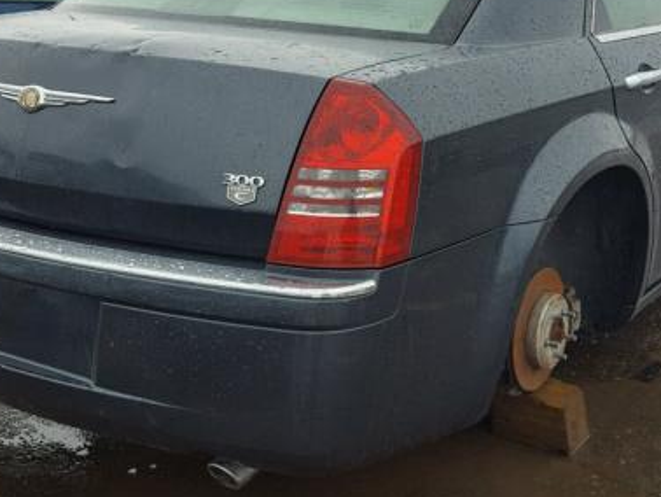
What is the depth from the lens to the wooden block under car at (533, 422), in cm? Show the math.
Opposite edges: (489, 418), (588, 418)
True size across the line of sight ≈ 27.6 cm
Size in pixels = 588 - 489 = 99 px
Focal length ≈ 1050 px
Distance = focal length × true size / size in pixels = 1050 × 27.6 / 99 = 292.7 cm
